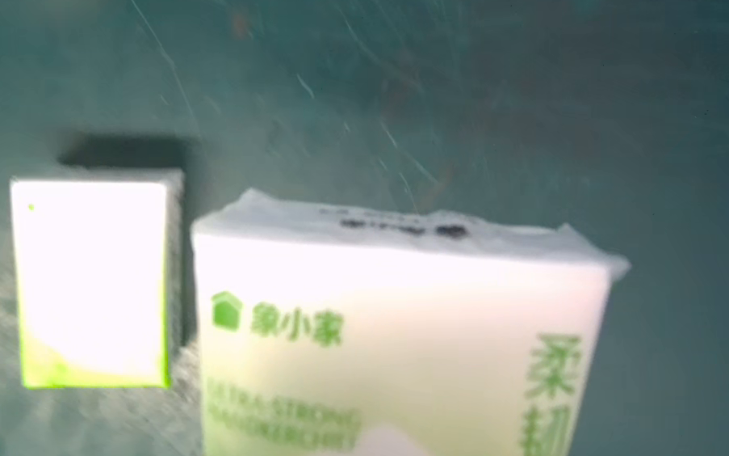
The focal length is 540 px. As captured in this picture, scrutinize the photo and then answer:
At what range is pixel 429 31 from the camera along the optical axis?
218 mm

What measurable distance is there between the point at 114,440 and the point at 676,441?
9.94 inches

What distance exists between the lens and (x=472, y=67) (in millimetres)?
223

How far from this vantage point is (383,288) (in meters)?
0.067

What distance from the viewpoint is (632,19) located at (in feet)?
0.744

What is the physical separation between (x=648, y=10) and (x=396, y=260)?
0.712 ft

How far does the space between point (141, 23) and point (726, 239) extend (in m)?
0.266

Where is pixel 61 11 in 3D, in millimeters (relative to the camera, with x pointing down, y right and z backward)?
(-79, -119, -204)

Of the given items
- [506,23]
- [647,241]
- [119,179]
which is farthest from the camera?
[647,241]

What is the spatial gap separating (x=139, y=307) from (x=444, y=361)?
16.1 cm

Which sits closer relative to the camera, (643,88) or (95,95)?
(95,95)

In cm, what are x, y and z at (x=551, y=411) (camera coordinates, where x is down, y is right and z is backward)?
(2.2, 2.4, -7.1)

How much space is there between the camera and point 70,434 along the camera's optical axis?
0.764 ft

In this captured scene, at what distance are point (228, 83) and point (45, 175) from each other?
81 mm

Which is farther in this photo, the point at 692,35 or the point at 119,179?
the point at 692,35

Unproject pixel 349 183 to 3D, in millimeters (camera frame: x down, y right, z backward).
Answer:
(-18, -7, -227)

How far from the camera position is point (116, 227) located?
195 millimetres

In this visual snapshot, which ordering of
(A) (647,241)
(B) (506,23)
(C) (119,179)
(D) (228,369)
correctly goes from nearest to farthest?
(D) (228,369) → (C) (119,179) → (B) (506,23) → (A) (647,241)

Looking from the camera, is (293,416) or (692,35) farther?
(692,35)

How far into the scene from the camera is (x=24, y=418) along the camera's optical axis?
230 millimetres

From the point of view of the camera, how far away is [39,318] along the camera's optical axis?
0.197m

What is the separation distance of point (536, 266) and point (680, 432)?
24.5 cm

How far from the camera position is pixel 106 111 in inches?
8.37
